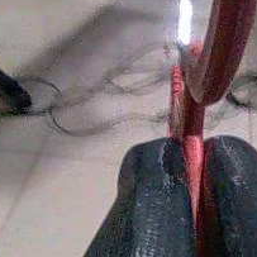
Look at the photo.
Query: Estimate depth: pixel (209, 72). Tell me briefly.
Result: 75mm, roughly.
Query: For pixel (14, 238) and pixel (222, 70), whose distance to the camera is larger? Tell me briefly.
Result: Looks like pixel (14, 238).
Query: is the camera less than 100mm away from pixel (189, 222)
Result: yes
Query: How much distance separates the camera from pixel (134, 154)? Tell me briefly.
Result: 88mm or so.
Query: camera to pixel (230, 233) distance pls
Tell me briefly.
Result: The depth is 69mm.
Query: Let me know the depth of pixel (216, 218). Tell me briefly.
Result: Estimated at 75mm.
